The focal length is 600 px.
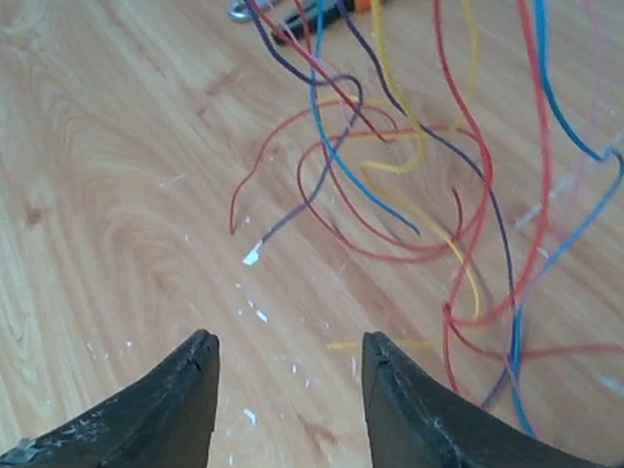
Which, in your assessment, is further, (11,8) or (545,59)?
(11,8)

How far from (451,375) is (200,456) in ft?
0.628

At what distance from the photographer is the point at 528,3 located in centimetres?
43.8

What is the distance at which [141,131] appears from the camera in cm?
44.6

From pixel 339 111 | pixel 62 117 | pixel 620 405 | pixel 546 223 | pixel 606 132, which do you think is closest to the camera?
pixel 620 405

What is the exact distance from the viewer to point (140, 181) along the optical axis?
41.4cm

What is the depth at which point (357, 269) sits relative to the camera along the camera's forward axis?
0.334m

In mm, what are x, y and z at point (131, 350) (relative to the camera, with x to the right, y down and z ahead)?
(-103, 66, 332)

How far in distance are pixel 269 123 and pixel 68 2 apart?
30.9 centimetres

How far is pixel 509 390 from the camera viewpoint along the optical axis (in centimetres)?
27.6

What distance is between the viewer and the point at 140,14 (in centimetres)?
54.6

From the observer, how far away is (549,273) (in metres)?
0.308

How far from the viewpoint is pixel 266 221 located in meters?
0.368

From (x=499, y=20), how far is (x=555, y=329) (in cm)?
24.5

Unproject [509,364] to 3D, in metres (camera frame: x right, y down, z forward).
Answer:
(0.094, 0.062, 0.284)

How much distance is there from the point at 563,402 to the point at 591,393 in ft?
0.043

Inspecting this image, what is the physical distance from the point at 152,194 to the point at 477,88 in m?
0.227

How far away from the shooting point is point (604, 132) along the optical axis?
1.166ft

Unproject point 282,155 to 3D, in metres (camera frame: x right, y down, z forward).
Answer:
(-0.020, -0.051, 0.399)

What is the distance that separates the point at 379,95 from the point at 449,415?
1.134 ft

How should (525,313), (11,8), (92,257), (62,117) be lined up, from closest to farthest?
(525,313)
(92,257)
(62,117)
(11,8)

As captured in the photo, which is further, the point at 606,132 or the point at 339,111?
the point at 339,111

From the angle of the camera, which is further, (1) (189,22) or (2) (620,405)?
(1) (189,22)
